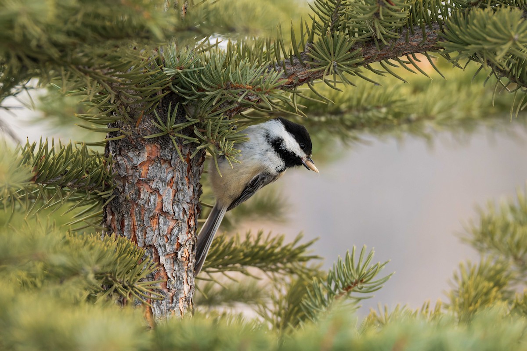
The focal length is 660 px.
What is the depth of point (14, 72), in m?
0.241
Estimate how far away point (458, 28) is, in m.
0.265
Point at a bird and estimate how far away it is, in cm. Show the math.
Pixel: (254, 171)
Edge pixels: (194, 272), (297, 123)
Apparent size = sqrt((297 - 194)^2 + (272 - 123)^2) = 181 px
True size: about 12.0 cm
Distance = focal length * true size / apparent size = 660 * 12.0 / 181 = 43.8 cm
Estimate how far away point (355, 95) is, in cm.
36.4
